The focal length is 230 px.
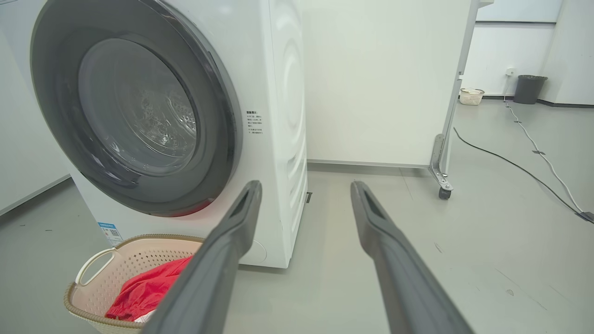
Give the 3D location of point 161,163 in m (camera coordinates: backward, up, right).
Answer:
(-0.537, 0.051, -0.319)

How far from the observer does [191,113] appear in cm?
45.3

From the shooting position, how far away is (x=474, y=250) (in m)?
0.670

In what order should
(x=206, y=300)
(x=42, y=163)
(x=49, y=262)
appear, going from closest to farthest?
(x=206, y=300), (x=49, y=262), (x=42, y=163)

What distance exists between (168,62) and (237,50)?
0.117 m

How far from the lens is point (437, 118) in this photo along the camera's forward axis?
88.8cm

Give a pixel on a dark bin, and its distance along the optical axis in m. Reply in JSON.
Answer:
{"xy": [528, 88], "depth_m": 1.992}

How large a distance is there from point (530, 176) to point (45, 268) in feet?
6.318

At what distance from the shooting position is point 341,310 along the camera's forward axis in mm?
539

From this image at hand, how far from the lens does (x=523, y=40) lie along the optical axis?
79.40 inches

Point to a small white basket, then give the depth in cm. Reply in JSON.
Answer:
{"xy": [471, 96], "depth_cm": 222.7}

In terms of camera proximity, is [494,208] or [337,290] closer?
[337,290]

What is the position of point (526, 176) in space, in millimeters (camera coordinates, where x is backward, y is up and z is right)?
(-1001, 40, 1059)

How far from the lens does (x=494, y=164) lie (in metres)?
1.123

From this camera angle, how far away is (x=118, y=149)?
517mm

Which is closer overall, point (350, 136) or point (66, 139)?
point (66, 139)

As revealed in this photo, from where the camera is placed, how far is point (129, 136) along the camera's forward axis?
1.710ft

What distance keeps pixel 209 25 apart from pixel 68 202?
123.6 cm

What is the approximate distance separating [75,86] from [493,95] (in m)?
3.235
